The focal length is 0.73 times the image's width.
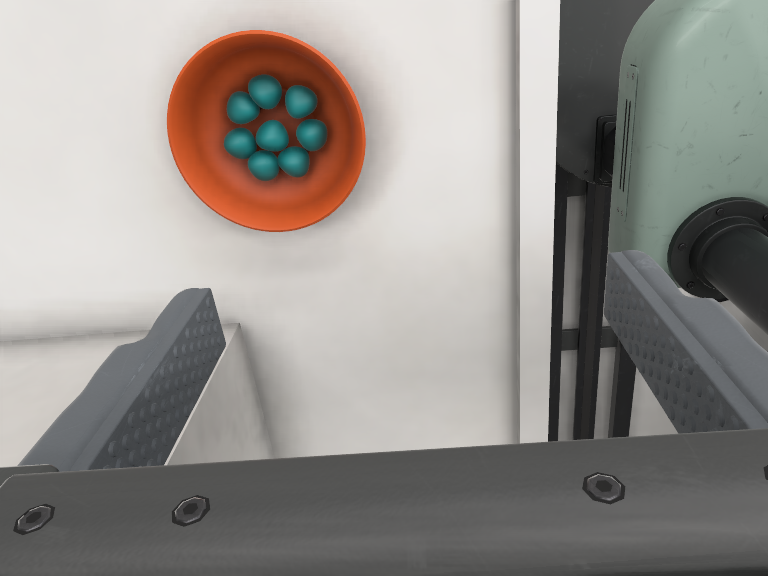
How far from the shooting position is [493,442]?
21.22 inches

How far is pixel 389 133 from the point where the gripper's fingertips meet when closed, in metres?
0.274

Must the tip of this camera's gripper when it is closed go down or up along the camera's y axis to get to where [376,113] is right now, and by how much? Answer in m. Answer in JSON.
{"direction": "up", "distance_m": 0.128}

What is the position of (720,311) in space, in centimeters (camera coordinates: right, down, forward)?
(7.2, 0.5, 12.1)

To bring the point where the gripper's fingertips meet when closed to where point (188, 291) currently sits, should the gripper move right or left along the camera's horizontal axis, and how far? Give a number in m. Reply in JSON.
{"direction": "left", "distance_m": 0.062}

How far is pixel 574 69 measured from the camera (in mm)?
955

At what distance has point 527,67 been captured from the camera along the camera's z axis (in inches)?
14.75

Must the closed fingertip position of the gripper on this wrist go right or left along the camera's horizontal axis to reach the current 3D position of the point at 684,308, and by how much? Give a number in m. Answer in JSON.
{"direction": "right", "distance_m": 0.058}

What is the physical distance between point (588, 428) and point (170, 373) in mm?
1600

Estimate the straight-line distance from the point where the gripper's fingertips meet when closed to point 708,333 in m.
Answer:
0.077

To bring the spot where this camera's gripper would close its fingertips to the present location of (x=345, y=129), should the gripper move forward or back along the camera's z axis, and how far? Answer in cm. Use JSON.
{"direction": "forward", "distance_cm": 23.1}

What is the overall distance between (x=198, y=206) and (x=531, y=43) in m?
0.268

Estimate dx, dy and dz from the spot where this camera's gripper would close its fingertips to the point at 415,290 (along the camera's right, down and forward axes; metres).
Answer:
(0.019, -0.002, 0.305)

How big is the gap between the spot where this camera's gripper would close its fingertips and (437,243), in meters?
0.290

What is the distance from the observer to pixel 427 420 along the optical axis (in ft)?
1.738

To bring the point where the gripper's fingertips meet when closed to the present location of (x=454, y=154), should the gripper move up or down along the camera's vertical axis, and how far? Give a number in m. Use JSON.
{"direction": "up", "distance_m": 0.102}

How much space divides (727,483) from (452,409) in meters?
0.466

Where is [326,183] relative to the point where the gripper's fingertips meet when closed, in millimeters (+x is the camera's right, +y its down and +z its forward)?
(-48, -79, 247)

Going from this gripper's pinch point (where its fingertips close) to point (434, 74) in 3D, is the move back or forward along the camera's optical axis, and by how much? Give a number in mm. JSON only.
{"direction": "forward", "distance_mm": 229}

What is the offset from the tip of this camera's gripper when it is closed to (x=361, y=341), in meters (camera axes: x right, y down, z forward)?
(-0.026, 0.043, 0.329)
